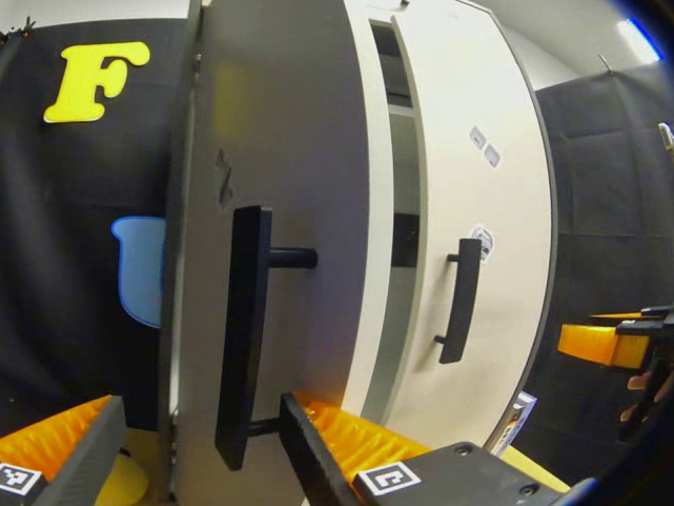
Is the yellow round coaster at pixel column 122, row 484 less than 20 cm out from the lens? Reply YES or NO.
NO.

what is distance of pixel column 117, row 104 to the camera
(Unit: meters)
Roughly 0.628 m.

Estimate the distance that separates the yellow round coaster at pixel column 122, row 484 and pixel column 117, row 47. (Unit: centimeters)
Roughly 120.3 cm.

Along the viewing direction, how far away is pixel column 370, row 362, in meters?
Roughly 0.141 m.

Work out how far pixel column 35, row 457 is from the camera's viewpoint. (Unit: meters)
Roughly 0.055 m.

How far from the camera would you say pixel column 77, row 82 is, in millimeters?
Roughly 568 mm.

